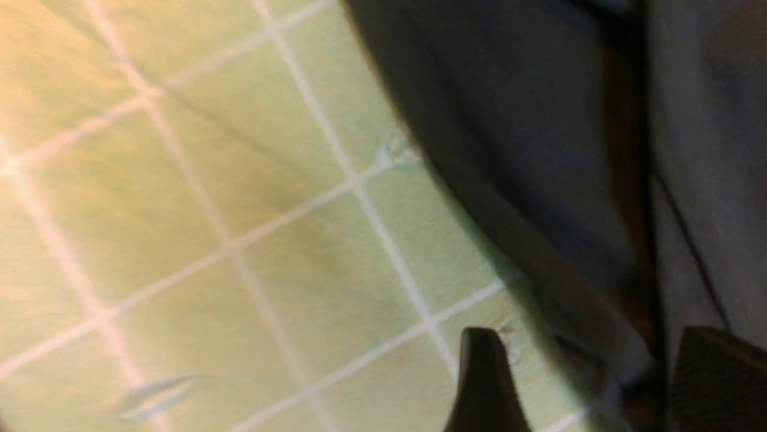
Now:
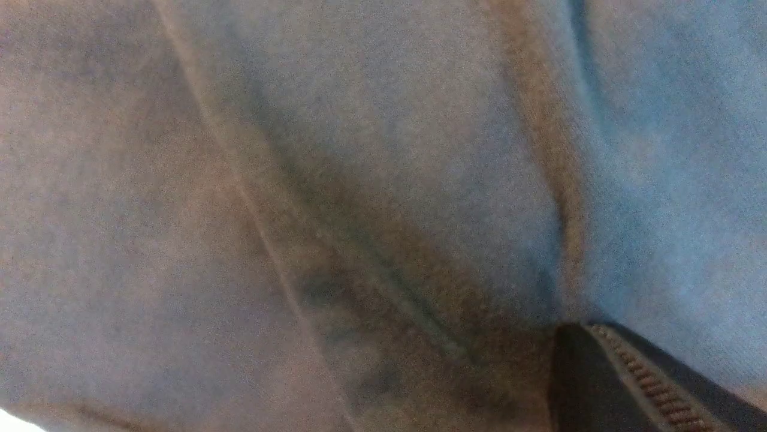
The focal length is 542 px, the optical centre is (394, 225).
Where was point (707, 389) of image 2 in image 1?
on the gripper
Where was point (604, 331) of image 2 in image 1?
on the gripper
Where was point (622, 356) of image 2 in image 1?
on the gripper
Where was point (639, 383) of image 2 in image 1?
on the gripper
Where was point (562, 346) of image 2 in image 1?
on the gripper
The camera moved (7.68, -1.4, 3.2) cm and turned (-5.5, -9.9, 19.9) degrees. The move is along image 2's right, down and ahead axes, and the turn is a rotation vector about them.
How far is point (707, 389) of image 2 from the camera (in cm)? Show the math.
Match in image 1: it moves with the camera, so can't triangulate
Depth by eye ≈ 8.6 cm
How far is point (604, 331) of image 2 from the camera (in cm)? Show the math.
Match in image 1: it moves with the camera, so can't triangulate
Depth by eye ≈ 10.5 cm
